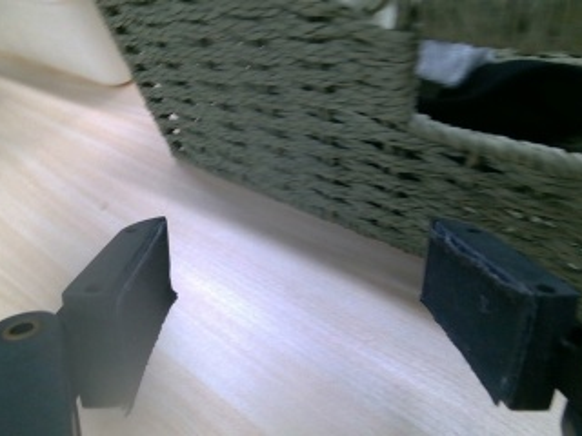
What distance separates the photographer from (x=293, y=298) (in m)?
0.177

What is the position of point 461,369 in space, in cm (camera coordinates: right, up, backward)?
(6.2, -5.6, -15.0)

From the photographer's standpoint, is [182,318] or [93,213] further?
[93,213]

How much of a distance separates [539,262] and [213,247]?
0.139m

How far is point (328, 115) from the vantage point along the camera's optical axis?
0.147 metres

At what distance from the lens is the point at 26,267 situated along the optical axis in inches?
8.39

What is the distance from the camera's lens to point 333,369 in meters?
0.157

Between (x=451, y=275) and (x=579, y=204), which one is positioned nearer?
(x=451, y=275)

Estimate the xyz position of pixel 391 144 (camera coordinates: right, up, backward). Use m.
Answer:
(0.035, 0.026, -0.141)

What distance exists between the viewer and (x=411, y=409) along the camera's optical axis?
0.474 ft

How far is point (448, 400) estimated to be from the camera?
0.145 meters

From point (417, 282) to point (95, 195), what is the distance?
19.4 cm

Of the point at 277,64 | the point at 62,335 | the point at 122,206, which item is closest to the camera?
the point at 62,335

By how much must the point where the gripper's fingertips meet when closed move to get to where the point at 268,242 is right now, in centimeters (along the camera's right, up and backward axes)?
(-1.2, -0.4, -8.5)

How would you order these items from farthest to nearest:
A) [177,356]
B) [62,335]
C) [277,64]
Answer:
1. [177,356]
2. [277,64]
3. [62,335]

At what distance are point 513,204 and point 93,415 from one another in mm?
179

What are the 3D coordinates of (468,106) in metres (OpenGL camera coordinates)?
(0.075, 0.047, -0.172)

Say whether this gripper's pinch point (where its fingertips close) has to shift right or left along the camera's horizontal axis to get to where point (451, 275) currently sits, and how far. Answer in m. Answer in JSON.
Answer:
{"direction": "right", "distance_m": 0.035}

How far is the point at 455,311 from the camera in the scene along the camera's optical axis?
0.292 ft

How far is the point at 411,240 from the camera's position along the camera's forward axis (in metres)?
0.173

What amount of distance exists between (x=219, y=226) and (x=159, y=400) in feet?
0.290

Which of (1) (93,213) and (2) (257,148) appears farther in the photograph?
(1) (93,213)

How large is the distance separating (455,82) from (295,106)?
72 mm

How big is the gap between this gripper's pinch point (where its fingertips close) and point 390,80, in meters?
0.059

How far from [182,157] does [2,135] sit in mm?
180

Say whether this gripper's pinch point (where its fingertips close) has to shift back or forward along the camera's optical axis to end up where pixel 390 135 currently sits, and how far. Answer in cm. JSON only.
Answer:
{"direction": "forward", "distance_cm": 2.6}

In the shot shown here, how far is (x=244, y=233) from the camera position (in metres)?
0.203
